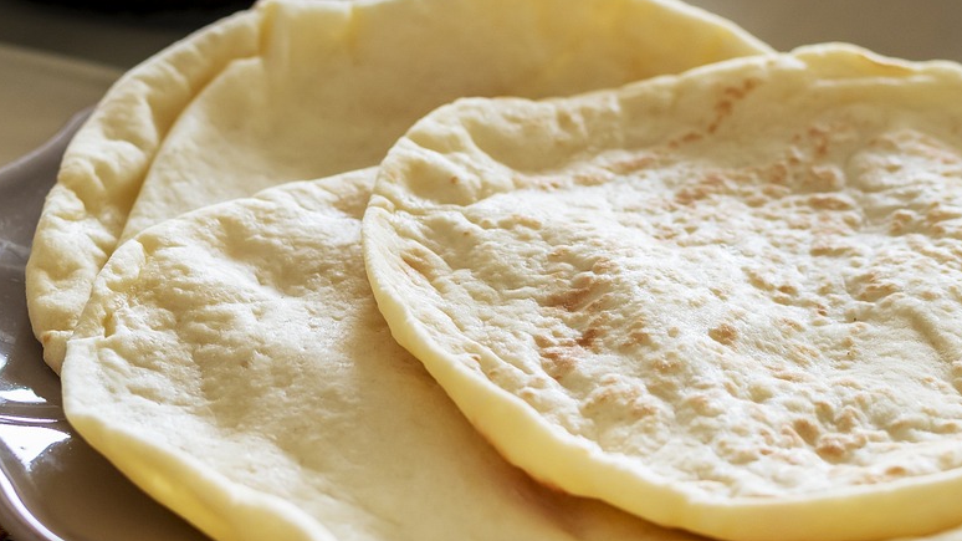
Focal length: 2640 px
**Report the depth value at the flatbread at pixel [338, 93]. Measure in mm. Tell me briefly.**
That's 580 mm.

